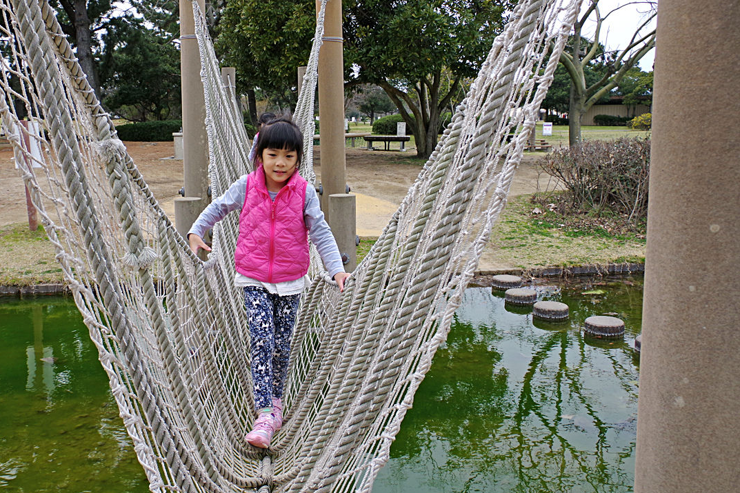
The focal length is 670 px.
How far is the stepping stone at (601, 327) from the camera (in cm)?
329.5
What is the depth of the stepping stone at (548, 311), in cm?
358.6
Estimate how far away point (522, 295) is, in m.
3.873
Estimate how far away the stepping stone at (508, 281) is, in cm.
420.7
